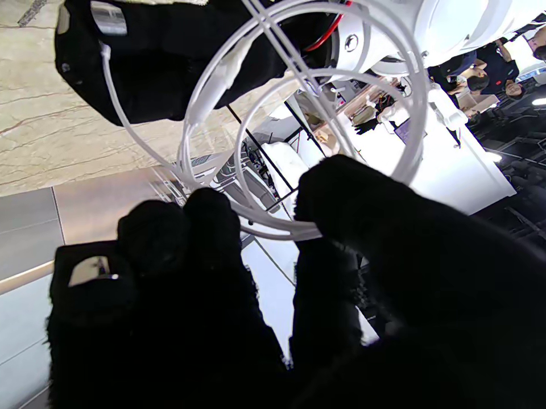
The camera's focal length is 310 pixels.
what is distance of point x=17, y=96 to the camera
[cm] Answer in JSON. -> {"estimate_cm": 29.9}
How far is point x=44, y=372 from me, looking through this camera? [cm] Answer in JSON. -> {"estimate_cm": 39.4}
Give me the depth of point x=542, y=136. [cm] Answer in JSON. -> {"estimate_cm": 453.2}
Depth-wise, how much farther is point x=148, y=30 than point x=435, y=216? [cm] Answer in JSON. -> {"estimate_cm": 8.6}
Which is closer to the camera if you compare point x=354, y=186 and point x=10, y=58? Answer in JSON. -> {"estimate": "point x=354, y=186"}
